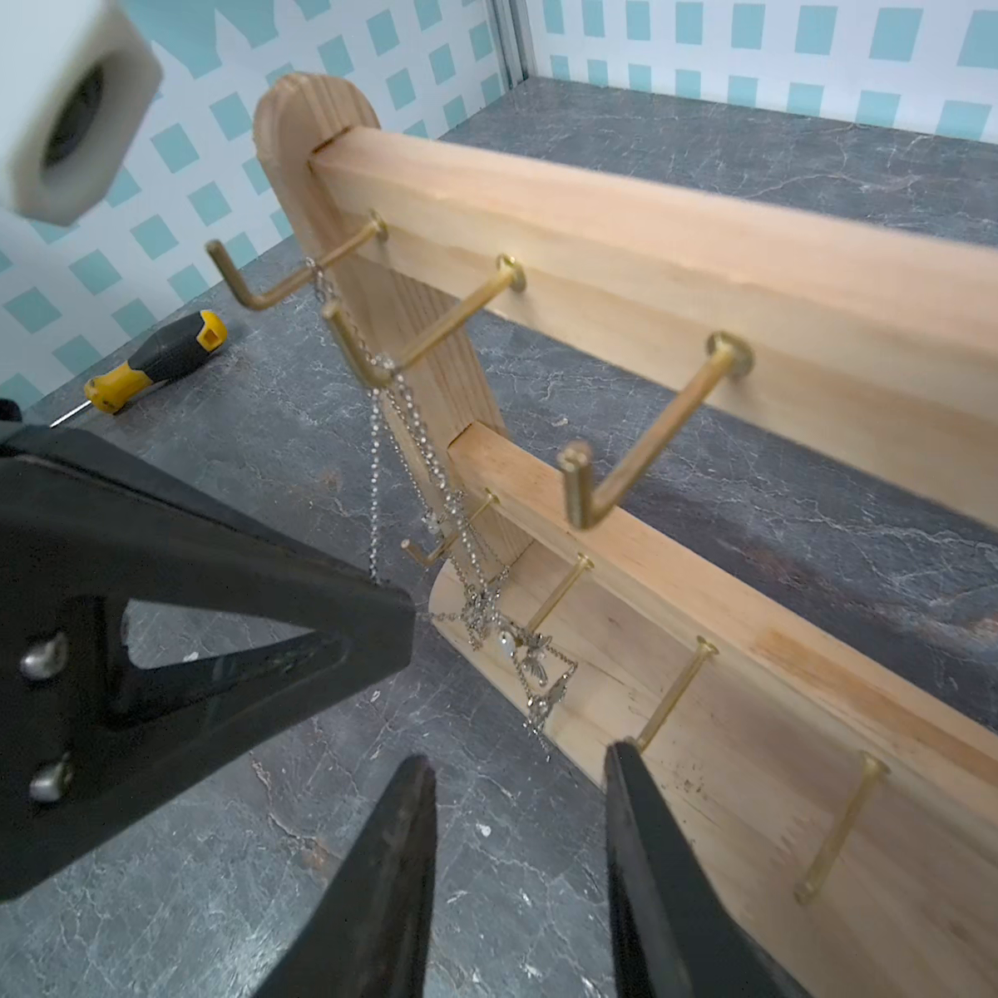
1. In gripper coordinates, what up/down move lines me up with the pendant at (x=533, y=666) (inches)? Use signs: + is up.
-2.7
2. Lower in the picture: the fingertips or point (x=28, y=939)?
point (x=28, y=939)
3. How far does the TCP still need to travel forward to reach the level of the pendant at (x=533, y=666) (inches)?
4.1
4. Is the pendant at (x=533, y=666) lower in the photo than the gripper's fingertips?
no
